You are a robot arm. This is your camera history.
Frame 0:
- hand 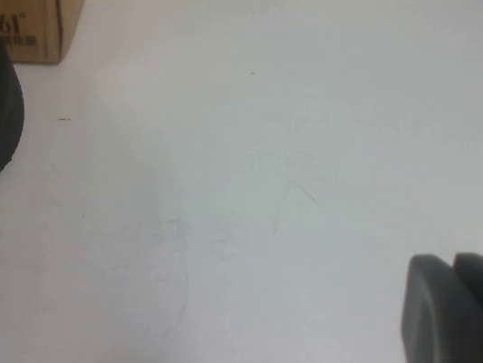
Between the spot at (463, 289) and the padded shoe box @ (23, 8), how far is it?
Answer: roughly 0.315 meters
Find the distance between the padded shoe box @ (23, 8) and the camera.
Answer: roughly 0.335 meters
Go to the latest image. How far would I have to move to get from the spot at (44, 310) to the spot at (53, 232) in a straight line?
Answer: roughly 0.045 meters
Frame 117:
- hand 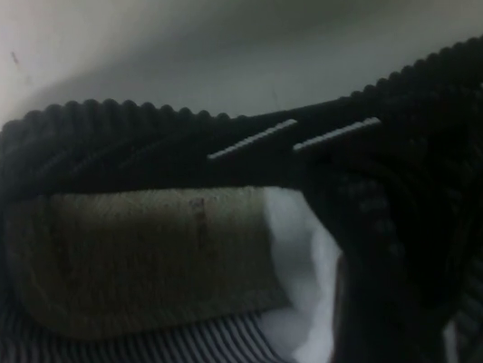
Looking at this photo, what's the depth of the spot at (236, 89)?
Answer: roughly 0.177 meters
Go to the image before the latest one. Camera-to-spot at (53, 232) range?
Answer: roughly 0.254 meters
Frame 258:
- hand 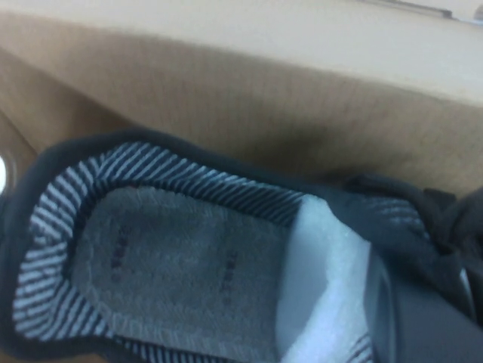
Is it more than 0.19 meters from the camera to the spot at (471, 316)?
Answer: no
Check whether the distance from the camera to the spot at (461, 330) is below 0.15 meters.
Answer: yes
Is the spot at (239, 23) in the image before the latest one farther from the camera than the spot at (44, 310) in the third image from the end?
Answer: no
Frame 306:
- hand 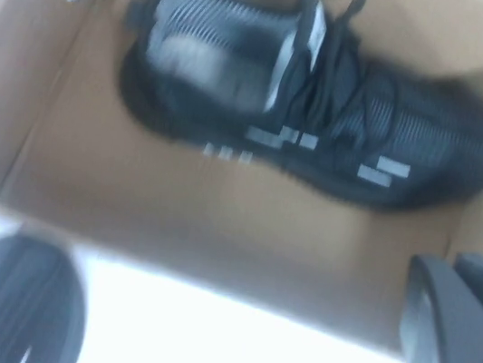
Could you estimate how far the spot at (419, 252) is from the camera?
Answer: roughly 0.364 meters
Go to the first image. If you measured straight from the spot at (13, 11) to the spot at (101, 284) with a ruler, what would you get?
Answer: roughly 0.193 meters
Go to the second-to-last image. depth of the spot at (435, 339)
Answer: roughly 0.075 meters
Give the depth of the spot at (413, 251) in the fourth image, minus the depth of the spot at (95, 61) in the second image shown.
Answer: 0.193 meters
